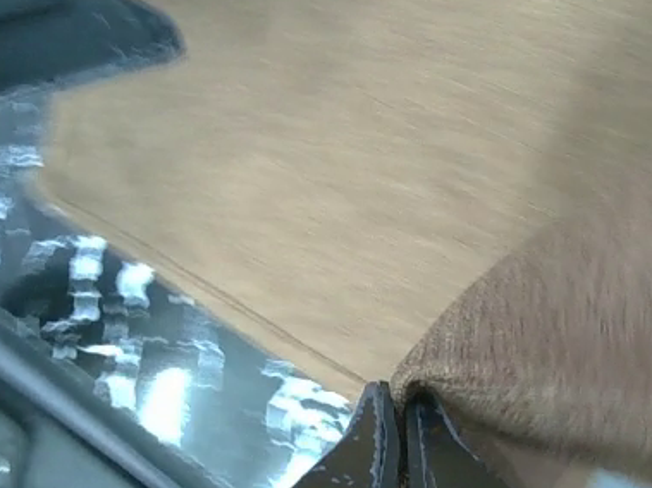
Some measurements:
Who is nearer to the camera, point (250, 409) or point (418, 277)?
Answer:
point (418, 277)
Estimate the distance that separates point (293, 475) and point (418, 277). [cm] Just the number.
Answer:
12.6
Give me the depth of point (293, 475). [cm] Just the number.
Answer:
33.0
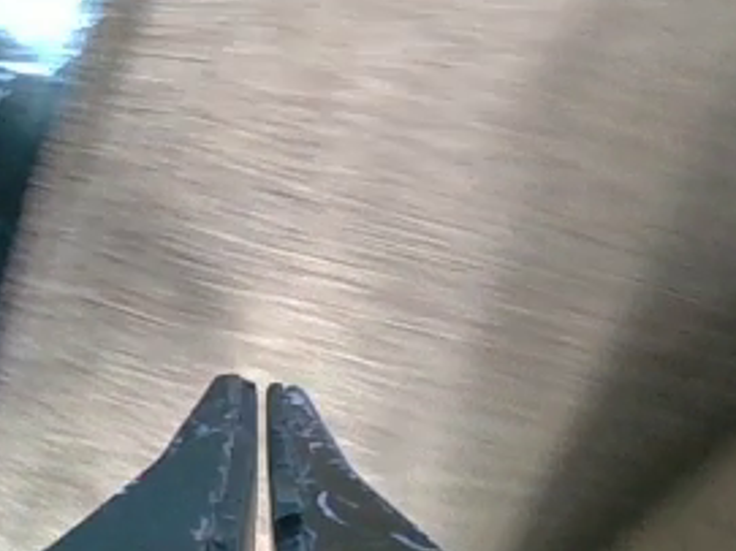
Who is nearer to the camera, point (707, 145) or point (71, 384)?
Answer:
point (71, 384)
Estimate the distance that separates point (699, 88) and point (707, 145). [cm] Just the number.
Answer:
1.1
Give me the depth of point (460, 112). [cm] Just the number.
Answer:
16.3
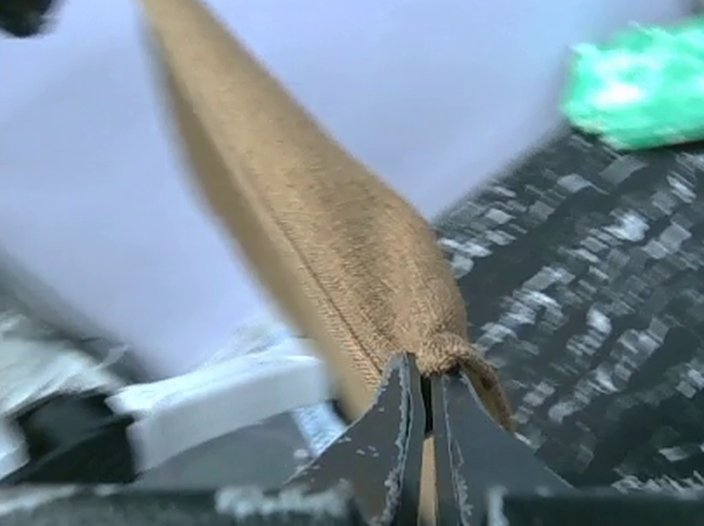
Who is nearer to the camera, point (247, 358) or point (317, 263)?
Answer:
point (317, 263)
Estimate the distance that separates point (247, 358) and point (355, 433). [cm] Just the number.
Answer:
58.5
Give me the depth of point (423, 200). [cm] Just the number.
Answer:
104.4
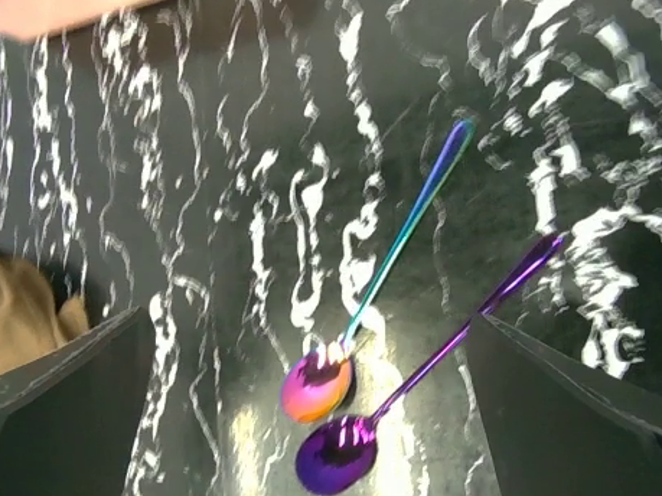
Who is nearer to the camera, point (179, 431) or point (52, 446)?
Answer:
point (52, 446)
Estimate the distance that separates point (302, 19) and point (218, 219). [cm] Just the number.
Answer:
15.5
Give me the depth of point (302, 19). [cm] Just the number.
Answer:
39.7
